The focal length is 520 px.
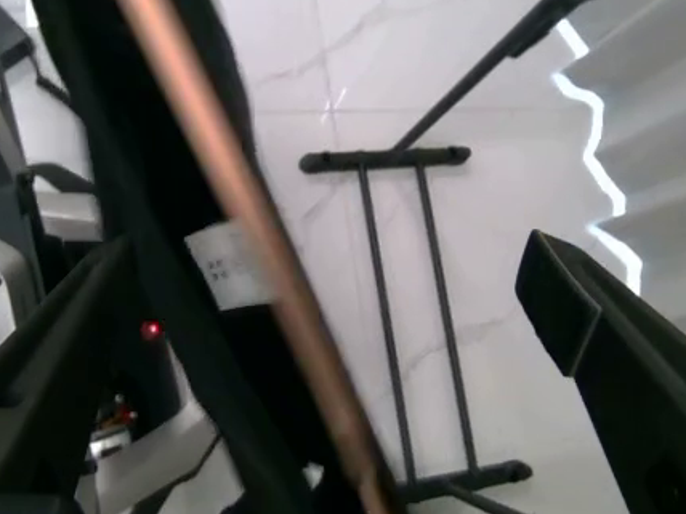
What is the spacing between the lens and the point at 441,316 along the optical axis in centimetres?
118.5

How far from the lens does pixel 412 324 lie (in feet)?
3.82

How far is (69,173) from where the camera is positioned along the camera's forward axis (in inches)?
32.33

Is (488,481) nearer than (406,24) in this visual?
Yes

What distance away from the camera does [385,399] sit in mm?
1113

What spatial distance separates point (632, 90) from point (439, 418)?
0.93m

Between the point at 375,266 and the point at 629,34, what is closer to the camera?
the point at 375,266

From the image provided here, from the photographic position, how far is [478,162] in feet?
4.21

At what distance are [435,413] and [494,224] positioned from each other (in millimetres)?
461

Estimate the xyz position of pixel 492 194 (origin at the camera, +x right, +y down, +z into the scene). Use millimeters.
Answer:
(353, -148, 1280)

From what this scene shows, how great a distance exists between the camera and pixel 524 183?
1.31m

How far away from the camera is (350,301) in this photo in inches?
44.38

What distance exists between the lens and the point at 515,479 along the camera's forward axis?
3.724ft

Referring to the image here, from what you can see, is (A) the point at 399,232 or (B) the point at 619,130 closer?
(A) the point at 399,232

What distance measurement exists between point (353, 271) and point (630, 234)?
727 millimetres

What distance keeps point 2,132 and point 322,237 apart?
0.81 m

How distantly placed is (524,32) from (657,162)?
29.17 inches

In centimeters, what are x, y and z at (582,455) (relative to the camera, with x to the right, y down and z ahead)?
(54.0, 45.2, 122.6)

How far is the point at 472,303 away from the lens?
121.6cm

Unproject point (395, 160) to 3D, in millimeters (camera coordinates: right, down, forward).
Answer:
(114, -216, 1190)

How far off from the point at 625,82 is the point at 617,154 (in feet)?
0.58
